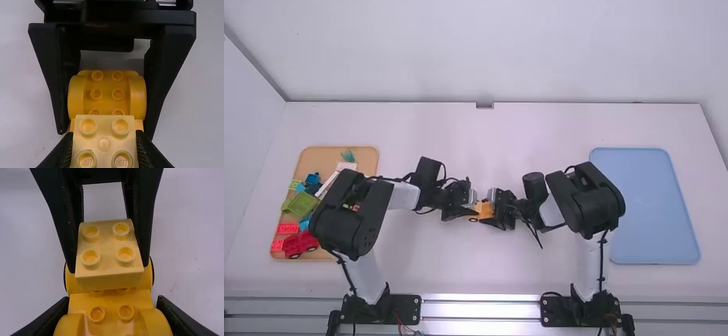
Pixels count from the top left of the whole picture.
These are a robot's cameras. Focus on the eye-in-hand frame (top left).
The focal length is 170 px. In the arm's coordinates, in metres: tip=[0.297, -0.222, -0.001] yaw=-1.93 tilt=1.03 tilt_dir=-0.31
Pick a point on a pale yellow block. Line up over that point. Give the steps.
Pale yellow block: pixel (104, 145)
Spot straight below the gripper: (105, 140)
Offset right in the image ≈ 0.000 m
Offset up in the image ≈ -0.004 m
Image right, in the arm's axes = (cos(yaw), sin(yaw)) = (cos(-1.93), sin(-1.93)) = (-0.352, -0.936)
Image up, in the arm's axes = (-sin(yaw), cos(yaw)) = (0.936, -0.352)
Move = offset right · image right + offset up · image up = 0.000 · (-0.352, -0.936) + (-0.004) · (0.936, -0.352) = (-0.004, 0.001) m
Goal = tip + move = (0.297, -0.222) + (-0.004, 0.001) = (0.293, -0.221) m
Distance to move = √((-0.004)² + 0.001²) = 0.004 m
Lined up already (within 0.02 m)? 0.004 < 0.02, so yes
